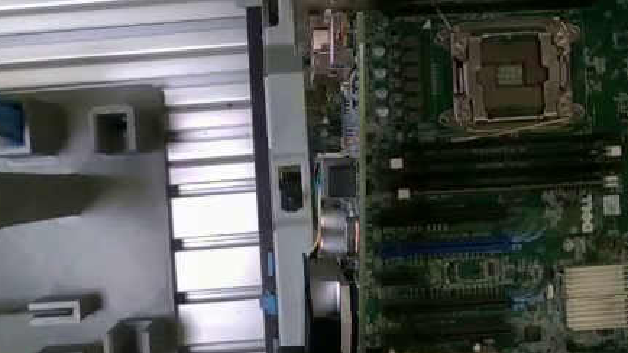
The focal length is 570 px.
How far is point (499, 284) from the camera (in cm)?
39.8
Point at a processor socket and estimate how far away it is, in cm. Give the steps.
Pixel: (511, 64)
Opposite edges: (454, 78), (569, 71)
Apparent span = sqrt((569 - 454)**2 + (78 - 71)**2) = 115 px
Actual span ~ 8.0 cm
Distance = focal length * actual span / apparent span = 570 * 8.0 / 115 = 39.7 cm
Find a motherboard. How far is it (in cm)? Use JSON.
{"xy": [533, 103], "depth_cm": 39.3}
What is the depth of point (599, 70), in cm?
39.5
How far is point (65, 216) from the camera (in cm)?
38.9
